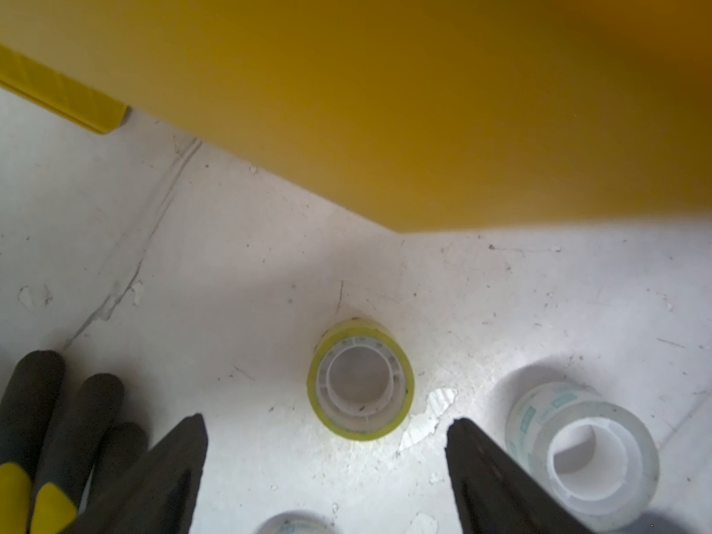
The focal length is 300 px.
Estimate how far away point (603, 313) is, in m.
0.130
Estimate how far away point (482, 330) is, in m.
0.132
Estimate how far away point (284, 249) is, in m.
0.137
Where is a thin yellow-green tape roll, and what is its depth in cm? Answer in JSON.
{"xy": [358, 377], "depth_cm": 13.5}
